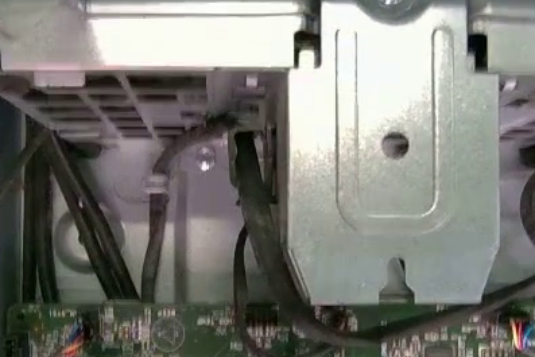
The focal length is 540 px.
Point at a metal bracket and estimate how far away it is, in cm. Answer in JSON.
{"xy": [391, 152], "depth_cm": 12.2}
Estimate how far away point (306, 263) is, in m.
0.121
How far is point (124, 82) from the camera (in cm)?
13.5
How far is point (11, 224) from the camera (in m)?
0.209
